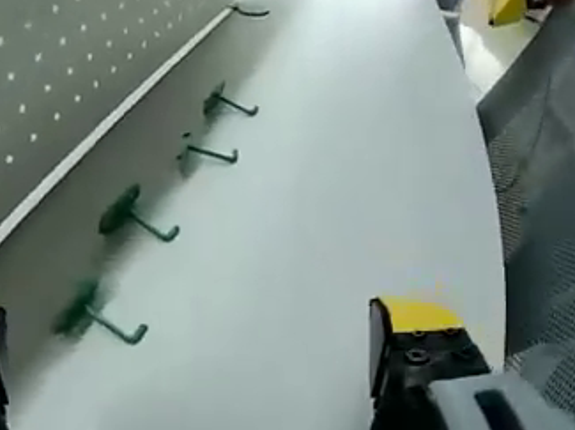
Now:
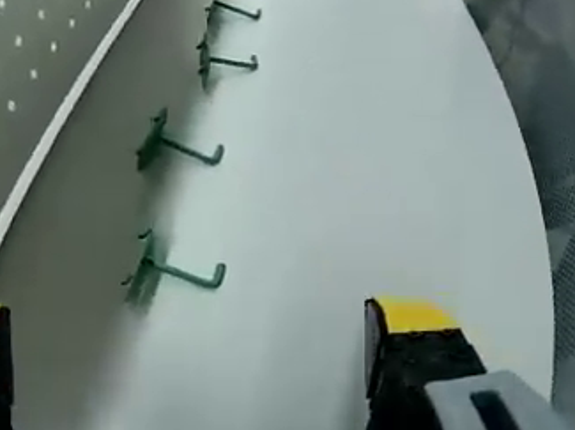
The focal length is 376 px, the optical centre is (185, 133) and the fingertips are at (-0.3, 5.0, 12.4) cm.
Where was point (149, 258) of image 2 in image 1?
[86, 306]
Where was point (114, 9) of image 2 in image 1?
[122, 92]
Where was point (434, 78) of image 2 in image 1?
[415, 184]
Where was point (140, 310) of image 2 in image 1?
[68, 345]
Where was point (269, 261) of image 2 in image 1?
[199, 324]
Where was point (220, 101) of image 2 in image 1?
[192, 187]
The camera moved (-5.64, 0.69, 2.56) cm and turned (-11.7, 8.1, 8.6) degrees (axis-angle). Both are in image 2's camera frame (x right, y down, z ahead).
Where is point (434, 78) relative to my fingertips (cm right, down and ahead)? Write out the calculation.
In image 1: (415, 184)
Lens distortion: too large to triangulate
Depth by eye: about 25.5 cm
Right of the camera: about 20.4 cm
Down from the camera: about -4.5 cm
From the fingertips = (right, down, depth) - fingertips = (20.4, -4.5, 25.5) - (-0.3, 5.0, 12.4) = (20.7, -9.5, 13.1) cm
Between the fingers? no
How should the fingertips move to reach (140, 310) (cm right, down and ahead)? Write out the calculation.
In image 1: (68, 345)
Lens distortion: too large to triangulate
Depth by eye: about 17.1 cm
Right of the camera: about -2.2 cm
Down from the camera: about 8.8 cm
From the fingertips = (right, down, depth) - fingertips = (-2.2, 8.8, 17.1) - (-0.3, 5.0, 12.4) = (-1.9, 3.8, 4.7) cm
Between the fingers? no
